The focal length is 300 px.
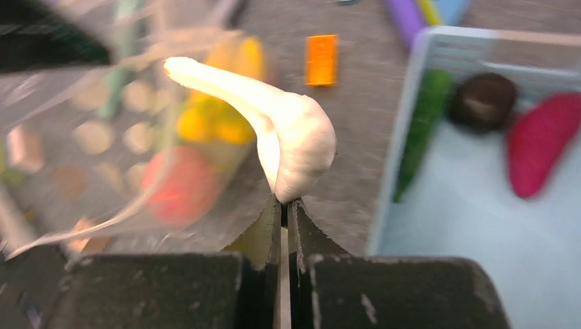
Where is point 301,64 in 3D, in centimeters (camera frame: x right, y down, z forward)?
(1.8, -14.2, 41.6)

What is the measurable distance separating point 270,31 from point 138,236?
346 millimetres

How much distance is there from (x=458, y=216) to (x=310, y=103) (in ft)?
0.839

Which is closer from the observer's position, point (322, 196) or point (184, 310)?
point (184, 310)

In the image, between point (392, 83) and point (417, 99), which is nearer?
point (417, 99)

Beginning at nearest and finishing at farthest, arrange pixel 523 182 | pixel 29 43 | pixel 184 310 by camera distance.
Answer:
pixel 184 310, pixel 29 43, pixel 523 182

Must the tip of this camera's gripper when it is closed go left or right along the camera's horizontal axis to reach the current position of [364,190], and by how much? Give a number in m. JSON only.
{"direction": "right", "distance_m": 0.087}

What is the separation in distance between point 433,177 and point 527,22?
0.805 ft

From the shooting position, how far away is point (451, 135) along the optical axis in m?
0.331

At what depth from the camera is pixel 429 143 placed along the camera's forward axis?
0.320m

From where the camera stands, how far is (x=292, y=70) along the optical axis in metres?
0.415

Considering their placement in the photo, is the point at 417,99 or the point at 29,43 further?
the point at 417,99

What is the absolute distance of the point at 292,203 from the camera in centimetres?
12.6

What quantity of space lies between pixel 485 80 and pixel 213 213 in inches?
12.91

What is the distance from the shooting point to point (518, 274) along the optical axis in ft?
0.891

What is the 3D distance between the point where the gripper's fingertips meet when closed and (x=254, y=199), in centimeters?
21.0

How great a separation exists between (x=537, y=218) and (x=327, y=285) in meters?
0.348

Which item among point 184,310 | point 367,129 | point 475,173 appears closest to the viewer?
point 184,310

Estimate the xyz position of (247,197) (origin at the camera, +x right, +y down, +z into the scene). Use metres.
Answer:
(-0.050, 0.039, 0.357)

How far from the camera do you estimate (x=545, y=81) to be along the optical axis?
0.975ft

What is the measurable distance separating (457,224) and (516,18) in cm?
28.5

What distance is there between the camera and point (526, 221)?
0.936 feet

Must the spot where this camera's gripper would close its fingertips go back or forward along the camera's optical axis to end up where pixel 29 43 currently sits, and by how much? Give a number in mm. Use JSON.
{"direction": "forward", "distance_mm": 28}

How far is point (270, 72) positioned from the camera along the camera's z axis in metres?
0.422

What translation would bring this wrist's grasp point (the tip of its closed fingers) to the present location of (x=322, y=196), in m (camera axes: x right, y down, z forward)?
(0.040, 0.019, 0.190)

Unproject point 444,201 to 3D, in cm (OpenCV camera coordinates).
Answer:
(16.2, 3.8, 30.8)

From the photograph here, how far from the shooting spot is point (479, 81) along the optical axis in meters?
0.295
